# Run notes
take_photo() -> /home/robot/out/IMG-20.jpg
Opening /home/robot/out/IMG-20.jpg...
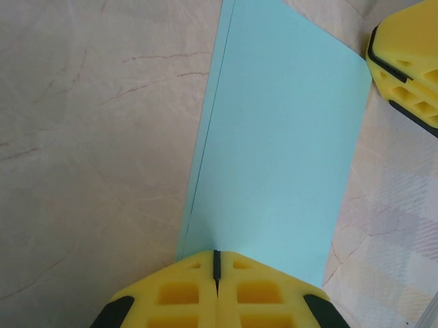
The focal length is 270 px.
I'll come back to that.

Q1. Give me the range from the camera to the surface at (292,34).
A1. 93 mm.

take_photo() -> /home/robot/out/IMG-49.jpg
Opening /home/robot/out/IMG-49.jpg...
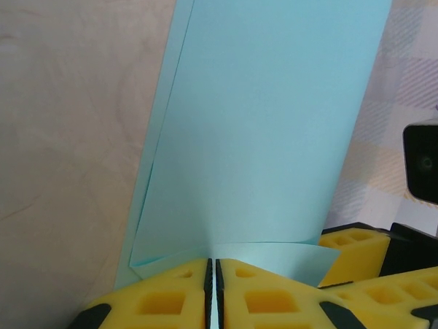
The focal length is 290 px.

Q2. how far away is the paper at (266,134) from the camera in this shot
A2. 95 mm.

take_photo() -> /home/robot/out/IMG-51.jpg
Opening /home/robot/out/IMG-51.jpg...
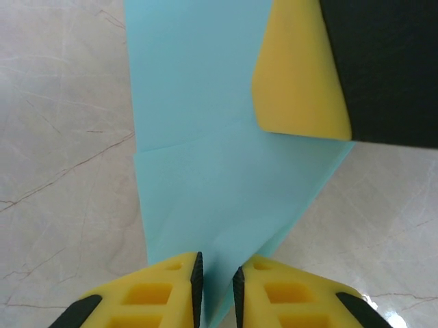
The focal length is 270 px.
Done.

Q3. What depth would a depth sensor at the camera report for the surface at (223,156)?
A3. 108 mm.

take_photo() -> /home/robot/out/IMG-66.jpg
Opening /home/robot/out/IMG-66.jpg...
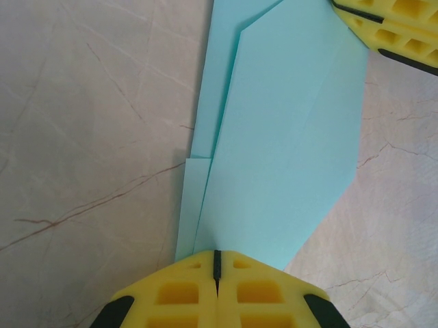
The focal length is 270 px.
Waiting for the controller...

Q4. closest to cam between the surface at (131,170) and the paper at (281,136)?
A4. The surface at (131,170).

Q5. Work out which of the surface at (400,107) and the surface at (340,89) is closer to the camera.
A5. The surface at (340,89).

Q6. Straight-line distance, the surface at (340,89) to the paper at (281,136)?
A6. 44 mm.

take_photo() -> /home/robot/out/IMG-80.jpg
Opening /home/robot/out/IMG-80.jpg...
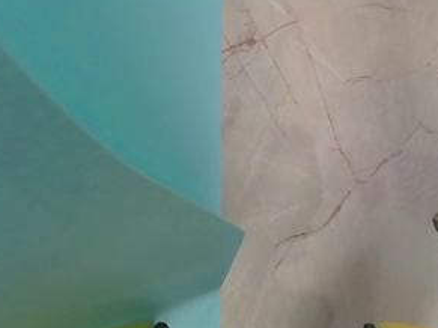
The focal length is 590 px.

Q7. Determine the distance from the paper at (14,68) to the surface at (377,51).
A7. 93 mm.

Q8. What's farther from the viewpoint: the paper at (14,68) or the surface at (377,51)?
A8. The surface at (377,51).

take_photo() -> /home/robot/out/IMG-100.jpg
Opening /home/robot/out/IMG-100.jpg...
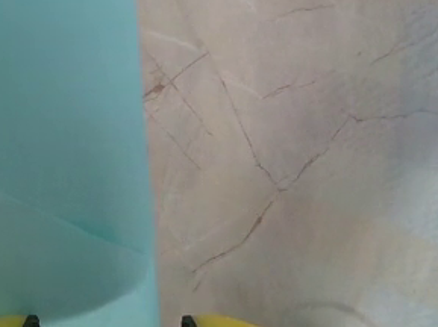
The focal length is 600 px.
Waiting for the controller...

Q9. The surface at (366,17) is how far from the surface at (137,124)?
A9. 87 mm.

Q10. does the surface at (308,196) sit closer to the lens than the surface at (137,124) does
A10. No.

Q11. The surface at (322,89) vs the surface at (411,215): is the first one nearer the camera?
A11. Yes.

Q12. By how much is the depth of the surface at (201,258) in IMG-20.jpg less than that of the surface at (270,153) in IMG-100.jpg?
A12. 57 mm.

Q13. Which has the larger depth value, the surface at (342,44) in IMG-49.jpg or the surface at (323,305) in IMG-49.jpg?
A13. The surface at (342,44) in IMG-49.jpg.

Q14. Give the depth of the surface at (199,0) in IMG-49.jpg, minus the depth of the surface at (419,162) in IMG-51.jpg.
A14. -47 mm.

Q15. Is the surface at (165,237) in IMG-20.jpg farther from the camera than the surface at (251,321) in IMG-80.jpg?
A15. No.

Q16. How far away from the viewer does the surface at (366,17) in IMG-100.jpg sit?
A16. 162 mm.

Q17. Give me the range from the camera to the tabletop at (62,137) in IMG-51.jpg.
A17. 114 mm.

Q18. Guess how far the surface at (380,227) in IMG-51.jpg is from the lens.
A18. 105 mm.

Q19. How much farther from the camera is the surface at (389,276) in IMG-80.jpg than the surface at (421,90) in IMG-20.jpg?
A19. 56 mm.

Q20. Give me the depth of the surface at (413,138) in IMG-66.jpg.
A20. 175 mm.

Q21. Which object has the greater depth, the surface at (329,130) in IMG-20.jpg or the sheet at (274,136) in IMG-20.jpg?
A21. The surface at (329,130) in IMG-20.jpg.

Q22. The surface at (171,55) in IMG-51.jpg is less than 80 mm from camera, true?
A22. No.

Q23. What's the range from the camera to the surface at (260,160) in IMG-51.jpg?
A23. 107 mm.

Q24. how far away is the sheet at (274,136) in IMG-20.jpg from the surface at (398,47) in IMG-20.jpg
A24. 63 mm.

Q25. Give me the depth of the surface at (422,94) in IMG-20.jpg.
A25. 119 mm.

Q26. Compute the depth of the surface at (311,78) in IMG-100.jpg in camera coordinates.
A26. 146 mm.

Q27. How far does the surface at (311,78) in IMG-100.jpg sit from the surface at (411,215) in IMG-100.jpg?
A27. 118 mm.

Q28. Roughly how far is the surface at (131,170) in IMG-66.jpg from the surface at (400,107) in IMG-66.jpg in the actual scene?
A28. 163 mm.

